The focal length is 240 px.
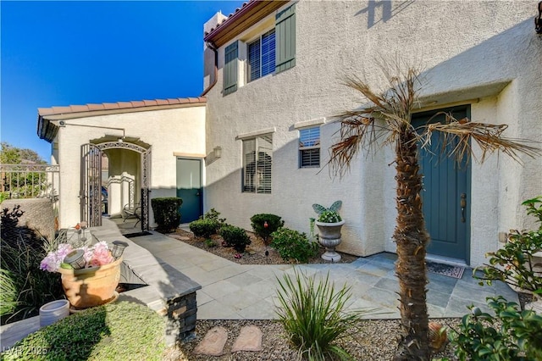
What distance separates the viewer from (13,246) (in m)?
3.49

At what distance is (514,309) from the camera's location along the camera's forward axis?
4.30 feet

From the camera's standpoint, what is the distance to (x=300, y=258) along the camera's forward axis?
5.09 m

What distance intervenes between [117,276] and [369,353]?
2.70 meters

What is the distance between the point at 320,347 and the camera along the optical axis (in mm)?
2160

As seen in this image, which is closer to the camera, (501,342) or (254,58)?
(501,342)

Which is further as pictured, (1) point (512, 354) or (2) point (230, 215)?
(2) point (230, 215)

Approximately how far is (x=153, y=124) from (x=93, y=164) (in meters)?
2.23

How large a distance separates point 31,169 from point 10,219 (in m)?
3.52

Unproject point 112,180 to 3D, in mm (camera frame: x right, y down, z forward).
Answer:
(-6779, 18, 10227)

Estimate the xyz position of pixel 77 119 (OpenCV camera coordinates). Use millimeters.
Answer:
(-5557, -1763, 6879)

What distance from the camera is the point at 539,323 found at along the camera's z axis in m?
1.08

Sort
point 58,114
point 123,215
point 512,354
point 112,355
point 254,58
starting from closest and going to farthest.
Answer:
point 512,354 < point 112,355 < point 58,114 < point 254,58 < point 123,215

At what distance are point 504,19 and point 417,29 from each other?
4.01 feet

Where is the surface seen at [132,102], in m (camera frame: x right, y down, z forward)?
(-4.49, -2.54, 7.77)

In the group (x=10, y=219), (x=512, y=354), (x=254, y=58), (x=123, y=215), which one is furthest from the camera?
(x=123, y=215)

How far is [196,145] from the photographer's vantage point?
30.8ft

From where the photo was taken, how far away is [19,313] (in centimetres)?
256

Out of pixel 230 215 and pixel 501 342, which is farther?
pixel 230 215

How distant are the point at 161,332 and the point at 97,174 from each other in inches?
264

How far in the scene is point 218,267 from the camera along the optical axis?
4.86 meters

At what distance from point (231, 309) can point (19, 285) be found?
2442 millimetres

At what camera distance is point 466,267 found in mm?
4504
